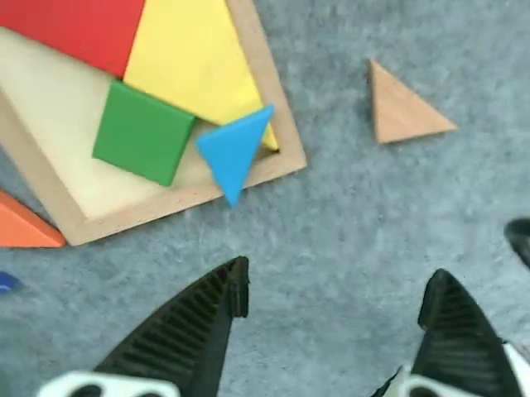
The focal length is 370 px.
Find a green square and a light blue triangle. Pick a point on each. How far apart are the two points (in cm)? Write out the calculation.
Green square: at (142, 131), depth ≈ 15.6 cm
Light blue triangle: at (233, 149), depth ≈ 15.3 cm
Gap in the image plane ≈ 3.9 cm
Depth gap = 15.6 − 15.3 = 0.3 cm
Distance = √(gap in the image plane² + depth gap²) = √(3.9² + 0.3²) = 3.9 cm
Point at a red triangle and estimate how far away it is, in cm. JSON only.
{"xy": [84, 25], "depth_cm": 13.9}
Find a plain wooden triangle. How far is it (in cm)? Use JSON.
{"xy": [402, 108], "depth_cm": 15.3}
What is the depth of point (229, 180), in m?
0.160
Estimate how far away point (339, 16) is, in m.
0.146
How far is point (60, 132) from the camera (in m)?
0.162
